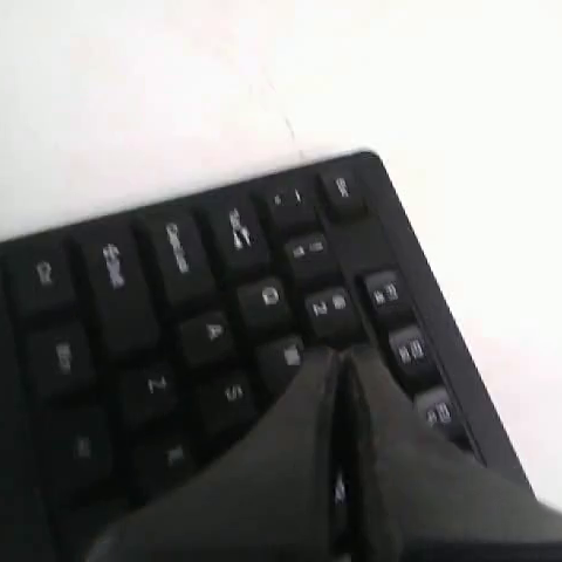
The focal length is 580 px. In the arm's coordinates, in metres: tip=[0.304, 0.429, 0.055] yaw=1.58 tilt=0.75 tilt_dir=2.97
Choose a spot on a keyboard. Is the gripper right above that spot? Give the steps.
Keyboard: at (130, 338)
Where the gripper would land: (295, 440)
Gap right in the image ≈ -0.051 m
Gap up in the image ≈ 0.025 m
Image right, in the arm's axes = (cos(yaw), sin(yaw)) = (cos(1.58), sin(1.58)) = (-0.009, 1.000)
Image up, in the arm's axes = (-sin(yaw), cos(yaw)) = (-1.000, -0.009)
Move = gap right * image right + gap up * image up = -0.051 * (-0.009, 1.000) + 0.025 * (-1.000, -0.009) = (-0.025, -0.051) m
Target = tip + move = (0.304, 0.429) + (-0.025, -0.051) = (0.279, 0.378) m
Distance to move = sqrt((-0.025)^2 + (-0.051)^2) = 0.057 m
Lined up (within 0.02 m)? 0.057 >= 0.02, so no
